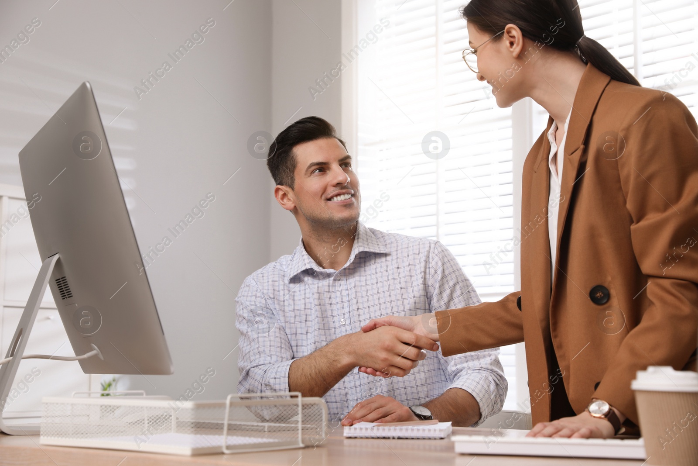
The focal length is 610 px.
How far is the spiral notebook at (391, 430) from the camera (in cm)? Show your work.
Edges: (343, 430), (451, 430)
Real size ≈ 17.4 cm
Size in pixels = 451 - 343 = 108 px
Depth = focal length * real size / size in pixels = 610 * 17.4 / 108 = 98.3 cm
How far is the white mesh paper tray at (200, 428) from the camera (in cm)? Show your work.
Edges: (41, 424), (326, 424)
Real size ≈ 36.5 cm
Size in pixels = 326 - 41 = 285 px
Depth = focal length * real size / size in pixels = 610 * 36.5 / 285 = 78.1 cm
